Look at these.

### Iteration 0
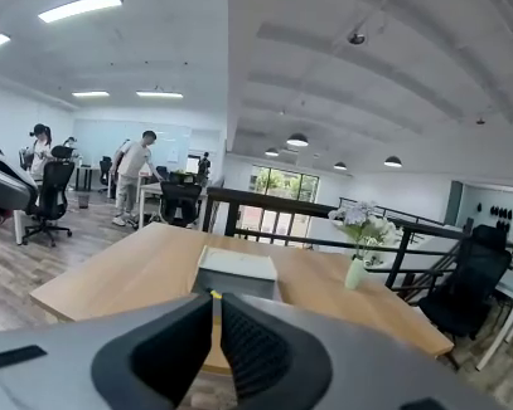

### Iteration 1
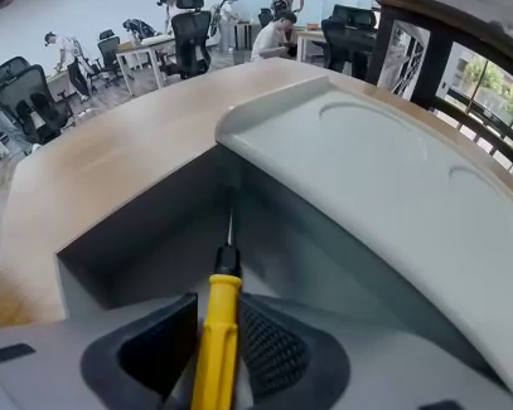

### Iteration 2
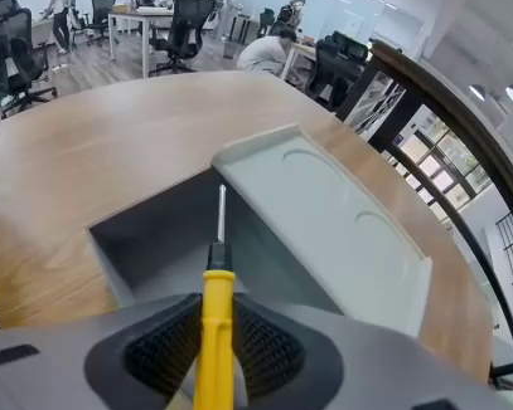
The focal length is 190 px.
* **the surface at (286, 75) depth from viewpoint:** 6.7 feet
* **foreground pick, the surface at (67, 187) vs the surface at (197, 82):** The surface at (67, 187)
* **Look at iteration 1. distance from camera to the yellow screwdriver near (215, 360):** 0.3 feet
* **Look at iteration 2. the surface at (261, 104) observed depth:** 1.5 feet
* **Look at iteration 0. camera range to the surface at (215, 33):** 8.9 feet
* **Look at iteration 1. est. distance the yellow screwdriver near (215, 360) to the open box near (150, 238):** 0.3 feet
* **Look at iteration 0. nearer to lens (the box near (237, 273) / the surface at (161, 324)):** The surface at (161, 324)
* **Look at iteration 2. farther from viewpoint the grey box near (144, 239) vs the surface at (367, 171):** The surface at (367, 171)
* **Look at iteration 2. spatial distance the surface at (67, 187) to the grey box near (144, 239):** 0.4 feet
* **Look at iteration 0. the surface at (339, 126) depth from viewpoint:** 19.1 feet
